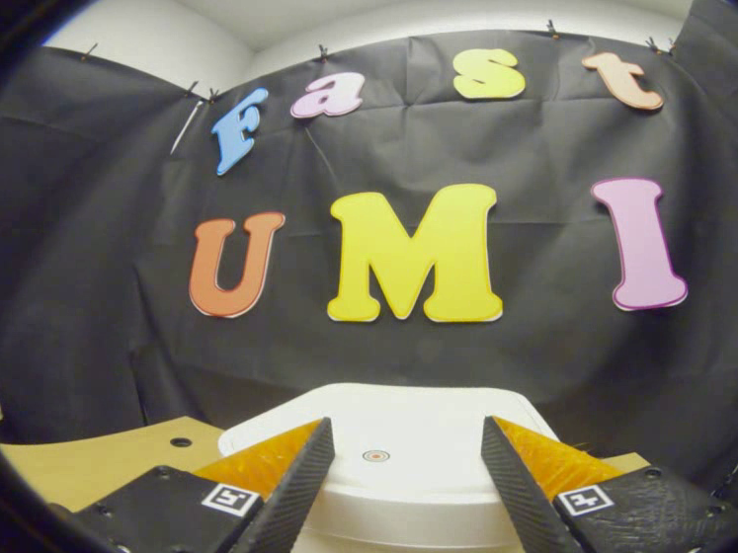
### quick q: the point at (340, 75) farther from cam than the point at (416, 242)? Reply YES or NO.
YES

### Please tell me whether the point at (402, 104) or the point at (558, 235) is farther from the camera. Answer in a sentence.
Of the two, the point at (402, 104) and the point at (558, 235), the farther is the point at (402, 104).

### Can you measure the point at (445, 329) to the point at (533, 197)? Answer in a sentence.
The straight-line distance between the point at (445, 329) and the point at (533, 197) is 35 cm.

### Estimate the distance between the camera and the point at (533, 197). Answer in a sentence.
The estimated depth of the point at (533, 197) from the camera is 56 cm.

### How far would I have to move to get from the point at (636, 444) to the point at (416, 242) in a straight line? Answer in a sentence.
The point at (416, 242) lies at a distance from the point at (636, 444) of about 71 cm.

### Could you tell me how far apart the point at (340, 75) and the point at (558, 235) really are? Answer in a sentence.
The vector from the point at (340, 75) to the point at (558, 235) has a length of 86 cm.

